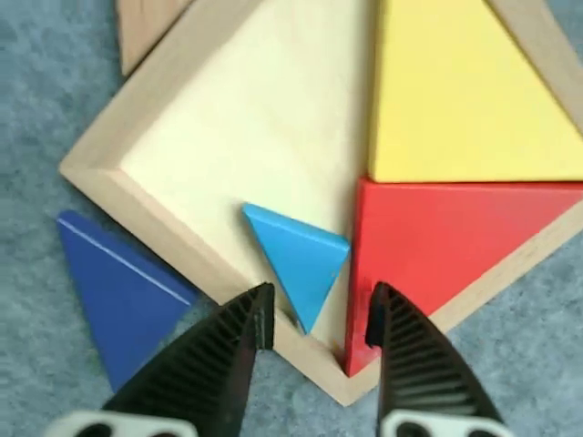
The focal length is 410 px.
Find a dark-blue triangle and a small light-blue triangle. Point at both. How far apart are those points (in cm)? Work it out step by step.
Dark-blue triangle: at (115, 290), depth ≈ 12.6 cm
Small light-blue triangle: at (299, 259), depth ≈ 12.3 cm
Difference across the image ≈ 5.7 cm
Depth difference = 12.6 - 12.3 = 0.3 cm
Straight-line distance = √(difference across the image² + depth difference²) = √(5.7² + 0.3²) = 5.7 cm
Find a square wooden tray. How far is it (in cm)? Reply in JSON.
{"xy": [137, 208], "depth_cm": 11.7}
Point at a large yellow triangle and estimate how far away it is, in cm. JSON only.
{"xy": [455, 99], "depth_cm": 10.8}
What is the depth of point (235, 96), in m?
0.11
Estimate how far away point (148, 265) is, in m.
0.13
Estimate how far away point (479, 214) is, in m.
0.12
